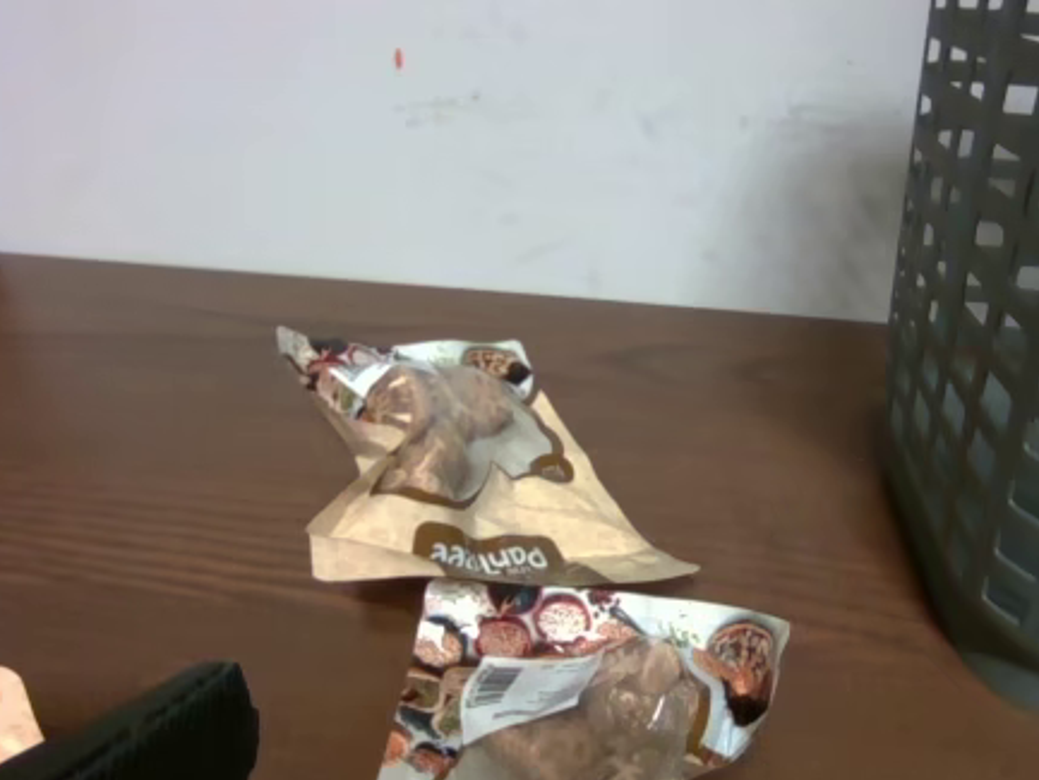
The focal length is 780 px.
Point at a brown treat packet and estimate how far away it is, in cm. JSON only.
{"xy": [586, 694], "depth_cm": 24.8}
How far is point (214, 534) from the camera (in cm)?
36.3
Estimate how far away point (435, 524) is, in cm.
33.1
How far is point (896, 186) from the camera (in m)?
0.559
